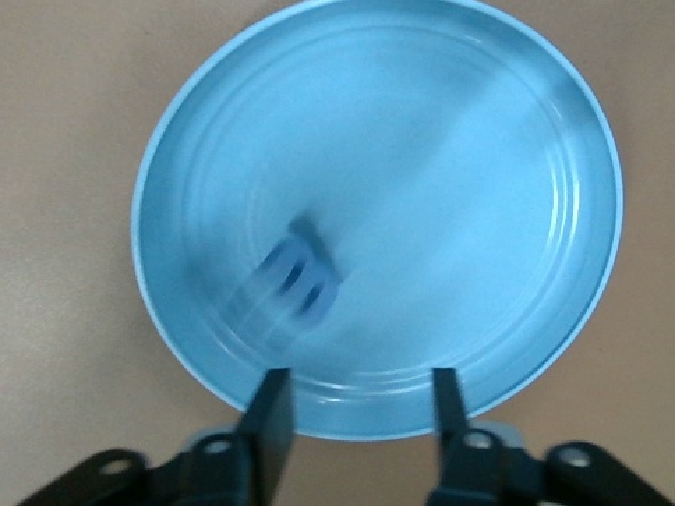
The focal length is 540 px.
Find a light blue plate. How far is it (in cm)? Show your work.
Pixel: (437, 140)
Endpoints: (143, 295), (610, 131)
Span in the image = √((610 − 143)² + (295 − 131)²) = 495 px
Actual span ≈ 19.3 cm
Depth = focal length × actual span ÷ span in the image = 540 × 19.3 ÷ 495 = 21.1 cm
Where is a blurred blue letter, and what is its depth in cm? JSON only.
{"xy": [290, 286], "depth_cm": 23.5}
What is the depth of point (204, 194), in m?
0.22
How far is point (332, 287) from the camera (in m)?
0.24
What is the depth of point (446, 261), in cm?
24.7
